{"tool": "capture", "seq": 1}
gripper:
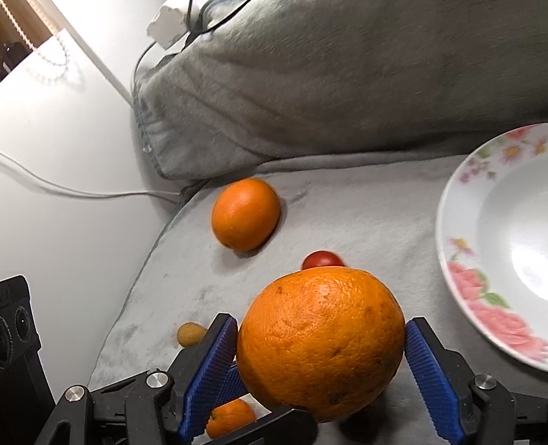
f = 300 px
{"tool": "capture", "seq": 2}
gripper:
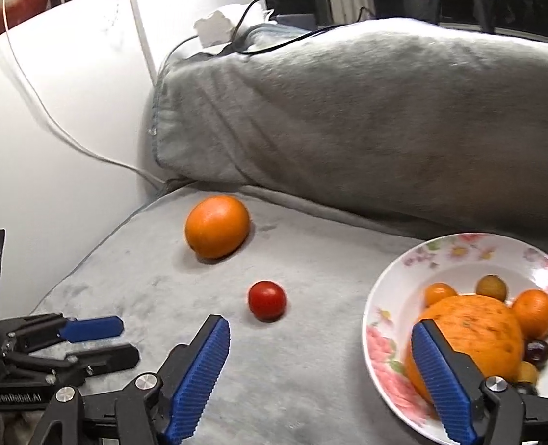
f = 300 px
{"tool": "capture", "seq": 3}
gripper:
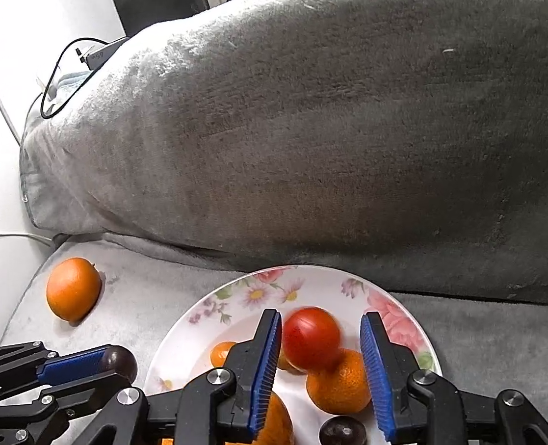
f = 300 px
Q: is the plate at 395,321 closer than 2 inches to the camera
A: No
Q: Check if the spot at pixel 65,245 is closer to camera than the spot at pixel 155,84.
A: No
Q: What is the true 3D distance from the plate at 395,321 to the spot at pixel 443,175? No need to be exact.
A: Around 3 inches
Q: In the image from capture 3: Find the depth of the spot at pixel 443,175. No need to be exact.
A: Around 5 inches
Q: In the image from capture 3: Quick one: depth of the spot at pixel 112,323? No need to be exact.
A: Around 10 inches
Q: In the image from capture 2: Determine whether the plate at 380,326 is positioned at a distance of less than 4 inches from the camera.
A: No
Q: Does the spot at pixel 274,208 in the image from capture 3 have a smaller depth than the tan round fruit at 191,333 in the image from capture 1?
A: Yes
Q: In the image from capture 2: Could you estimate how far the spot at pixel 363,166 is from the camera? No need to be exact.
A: Around 10 inches
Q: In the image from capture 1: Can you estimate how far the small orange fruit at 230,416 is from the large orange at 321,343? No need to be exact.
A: Around 5 inches
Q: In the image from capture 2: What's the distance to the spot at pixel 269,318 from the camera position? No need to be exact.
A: Around 9 inches
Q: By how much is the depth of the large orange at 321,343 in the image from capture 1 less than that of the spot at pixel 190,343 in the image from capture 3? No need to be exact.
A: 4 inches
